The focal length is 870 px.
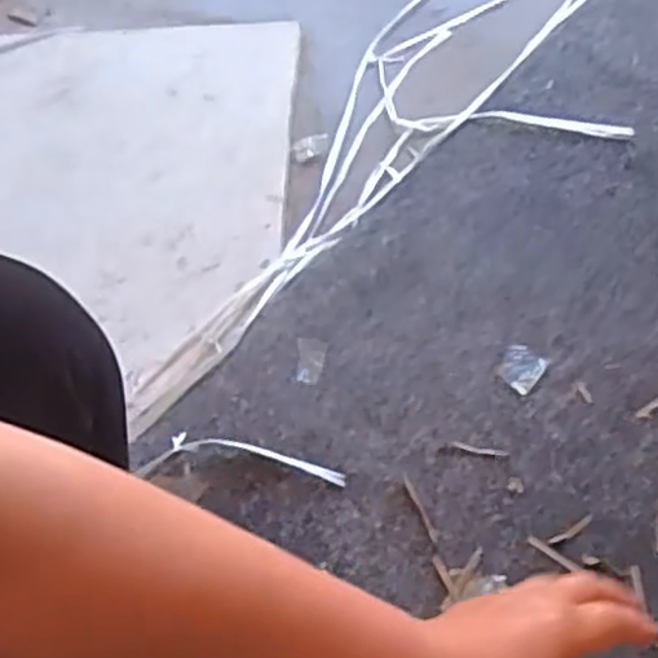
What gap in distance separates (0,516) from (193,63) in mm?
864

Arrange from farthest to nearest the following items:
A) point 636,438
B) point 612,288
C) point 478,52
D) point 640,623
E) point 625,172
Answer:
1. point 478,52
2. point 625,172
3. point 612,288
4. point 636,438
5. point 640,623

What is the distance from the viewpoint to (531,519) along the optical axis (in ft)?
2.381

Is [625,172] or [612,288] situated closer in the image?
[612,288]

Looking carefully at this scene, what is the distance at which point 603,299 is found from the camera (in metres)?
0.843

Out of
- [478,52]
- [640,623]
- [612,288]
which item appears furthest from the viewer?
[478,52]

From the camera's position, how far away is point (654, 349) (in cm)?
81.5

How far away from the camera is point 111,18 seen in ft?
3.844

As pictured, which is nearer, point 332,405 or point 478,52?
point 332,405

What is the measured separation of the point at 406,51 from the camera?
3.549 feet

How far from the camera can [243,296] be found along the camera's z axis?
87.9 centimetres

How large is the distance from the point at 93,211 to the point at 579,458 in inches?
23.43

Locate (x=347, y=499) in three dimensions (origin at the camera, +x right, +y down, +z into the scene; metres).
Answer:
(0.017, 0.150, 0.754)

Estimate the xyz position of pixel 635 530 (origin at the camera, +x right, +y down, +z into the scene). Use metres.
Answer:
(0.263, 0.173, 0.713)

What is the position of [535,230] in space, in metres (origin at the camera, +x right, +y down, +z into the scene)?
(0.220, -0.103, 0.906)

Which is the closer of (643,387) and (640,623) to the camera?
(640,623)

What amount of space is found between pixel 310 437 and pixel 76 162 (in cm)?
46.8

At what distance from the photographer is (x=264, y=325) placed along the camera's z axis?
0.852m

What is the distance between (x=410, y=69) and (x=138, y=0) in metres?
0.373

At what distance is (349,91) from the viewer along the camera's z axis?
1.041 metres

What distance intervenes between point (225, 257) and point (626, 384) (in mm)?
420

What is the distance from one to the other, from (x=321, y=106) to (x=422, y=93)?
12.0 cm

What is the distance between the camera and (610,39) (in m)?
1.034
